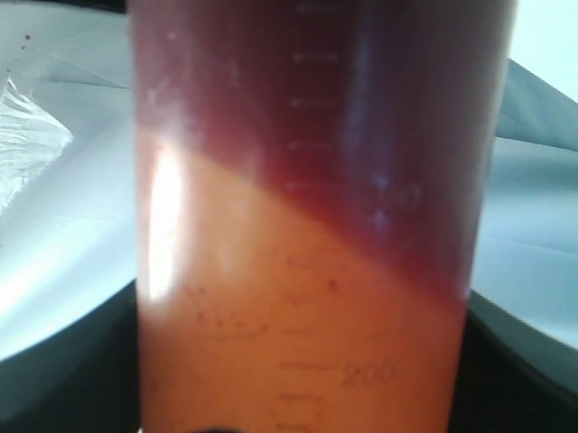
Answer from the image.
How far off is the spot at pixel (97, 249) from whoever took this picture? 764 mm.
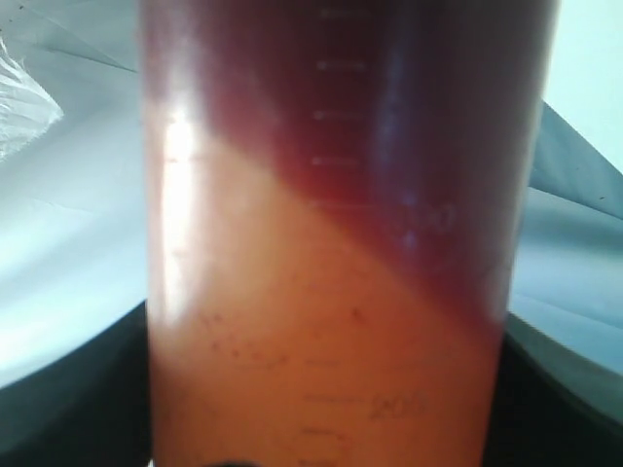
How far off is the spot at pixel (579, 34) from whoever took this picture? 267 mm.
